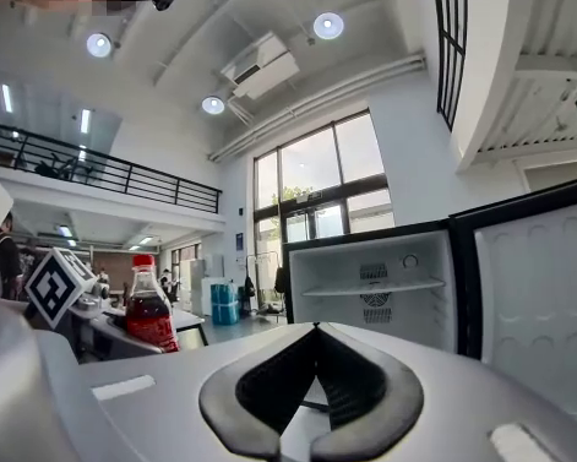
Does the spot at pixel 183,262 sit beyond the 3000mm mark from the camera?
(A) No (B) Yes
(B) Yes

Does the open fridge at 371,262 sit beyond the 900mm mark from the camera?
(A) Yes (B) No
(B) No

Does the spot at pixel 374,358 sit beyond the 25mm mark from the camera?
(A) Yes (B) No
(A) Yes

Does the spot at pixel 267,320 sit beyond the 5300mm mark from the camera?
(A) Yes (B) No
(B) No

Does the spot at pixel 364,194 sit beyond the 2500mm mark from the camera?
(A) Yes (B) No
(A) Yes

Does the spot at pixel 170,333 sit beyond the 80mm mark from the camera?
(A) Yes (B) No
(A) Yes

